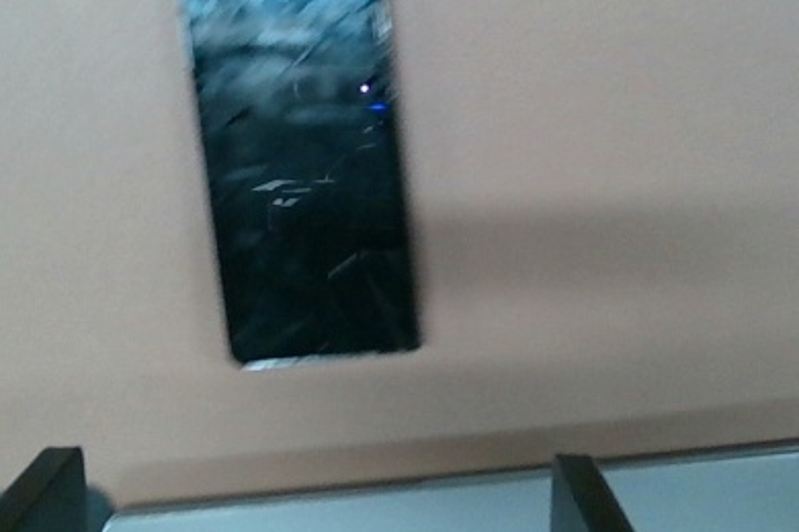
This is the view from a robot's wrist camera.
How much left-right adjustment before the fingers are lined up with the long slim black phone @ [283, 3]?

Left: 2.1 cm

What's the forward offset of the long slim black phone from the fingertips along the tool axis?

13.0 cm

Tell me the up/down offset of the long slim black phone relative to the end effector's line of sight in the wrist image.

Up: 11.0 cm

